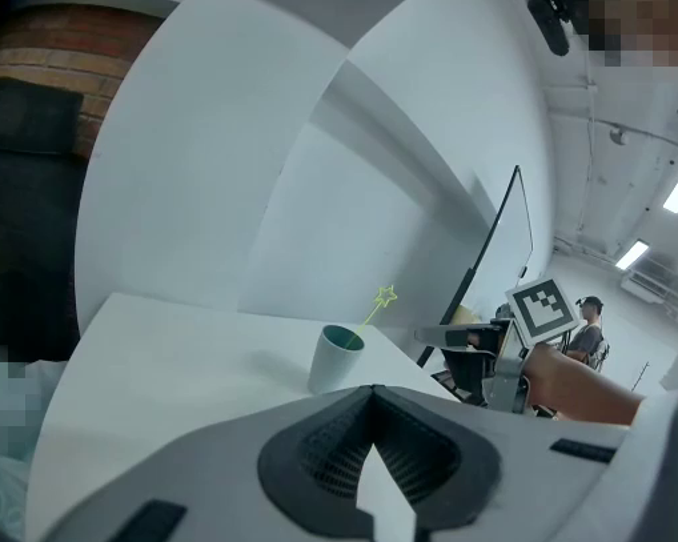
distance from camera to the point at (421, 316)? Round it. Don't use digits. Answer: One hundred twenty-seven centimetres
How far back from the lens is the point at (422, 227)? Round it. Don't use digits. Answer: Ninety-seven centimetres
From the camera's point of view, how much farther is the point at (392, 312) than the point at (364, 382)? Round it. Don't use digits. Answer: Sixty-eight centimetres
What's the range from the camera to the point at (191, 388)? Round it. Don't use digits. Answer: Twenty-four centimetres
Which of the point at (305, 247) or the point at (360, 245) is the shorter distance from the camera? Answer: The point at (305, 247)
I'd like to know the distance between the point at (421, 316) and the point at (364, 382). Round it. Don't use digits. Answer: One hundred centimetres
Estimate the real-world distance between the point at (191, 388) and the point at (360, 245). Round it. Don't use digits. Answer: Seventy-two centimetres
